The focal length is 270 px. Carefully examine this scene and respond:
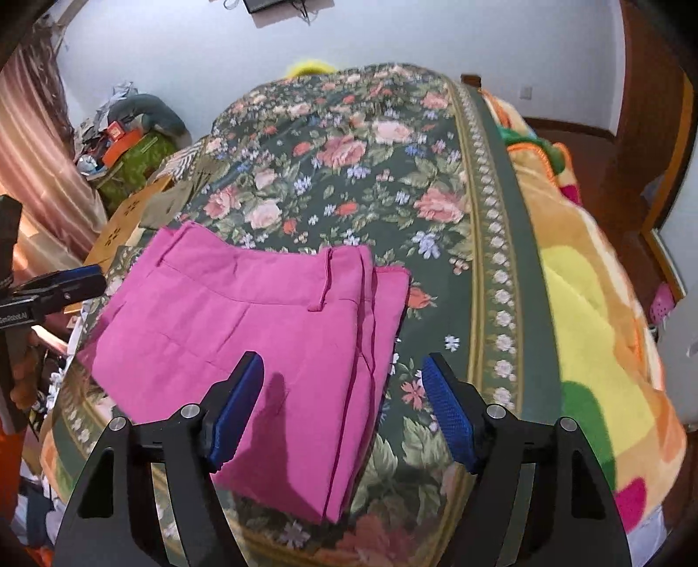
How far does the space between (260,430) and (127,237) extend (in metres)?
0.76

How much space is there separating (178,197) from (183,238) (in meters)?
0.43

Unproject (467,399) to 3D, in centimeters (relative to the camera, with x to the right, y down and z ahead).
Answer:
(3.9, 3.8, 7.7)

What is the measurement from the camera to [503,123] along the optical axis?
309 mm

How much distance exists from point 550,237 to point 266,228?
0.30 meters

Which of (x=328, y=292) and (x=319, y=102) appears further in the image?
(x=319, y=102)

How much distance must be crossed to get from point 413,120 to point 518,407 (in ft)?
1.27

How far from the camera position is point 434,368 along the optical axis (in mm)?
98

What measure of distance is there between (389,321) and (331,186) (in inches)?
7.67

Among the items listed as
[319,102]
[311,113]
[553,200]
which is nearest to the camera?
[553,200]

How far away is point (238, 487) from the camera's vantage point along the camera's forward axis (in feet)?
0.31

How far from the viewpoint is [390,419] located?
132 millimetres

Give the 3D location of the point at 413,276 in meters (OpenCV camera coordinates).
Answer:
(0.046, -0.005, 0.192)

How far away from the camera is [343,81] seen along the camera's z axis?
569mm

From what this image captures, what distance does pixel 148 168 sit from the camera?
117.7 cm

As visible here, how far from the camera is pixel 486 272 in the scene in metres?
0.19

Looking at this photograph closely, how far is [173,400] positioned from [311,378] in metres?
0.09

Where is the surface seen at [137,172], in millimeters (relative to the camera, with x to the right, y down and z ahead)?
(-1211, -654, 1113)

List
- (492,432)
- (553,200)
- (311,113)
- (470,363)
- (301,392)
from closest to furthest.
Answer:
(492,432), (301,392), (470,363), (553,200), (311,113)

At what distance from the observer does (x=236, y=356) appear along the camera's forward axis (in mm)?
144

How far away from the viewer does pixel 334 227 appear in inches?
10.04

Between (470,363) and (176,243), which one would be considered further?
(176,243)

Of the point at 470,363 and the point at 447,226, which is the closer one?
the point at 470,363
